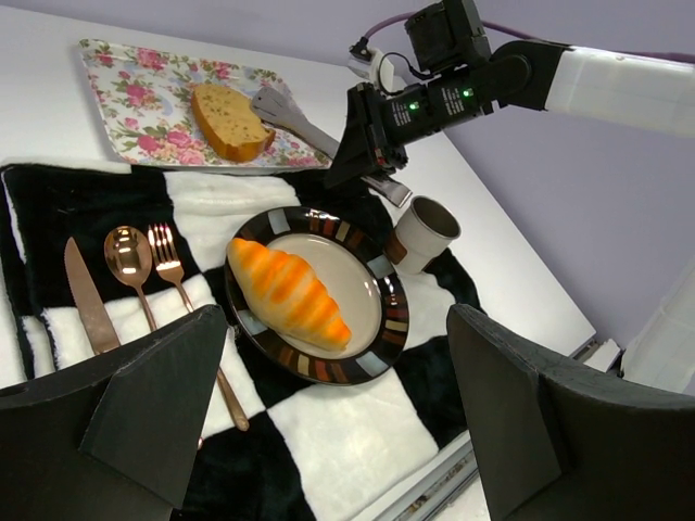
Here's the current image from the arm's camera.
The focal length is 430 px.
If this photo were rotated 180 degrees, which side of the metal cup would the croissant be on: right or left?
Right

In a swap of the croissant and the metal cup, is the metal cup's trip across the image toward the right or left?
Left

